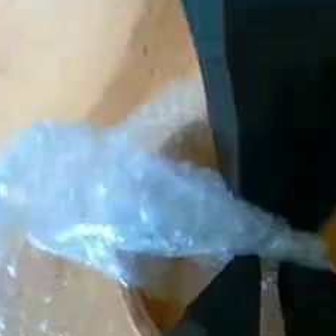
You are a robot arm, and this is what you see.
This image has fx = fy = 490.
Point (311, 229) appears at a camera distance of 0.12 m.
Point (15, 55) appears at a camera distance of 0.32 m.
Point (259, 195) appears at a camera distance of 0.11 m.
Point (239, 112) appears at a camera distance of 0.10 m.
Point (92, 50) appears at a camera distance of 0.33 m.
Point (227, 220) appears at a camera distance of 0.12 m.
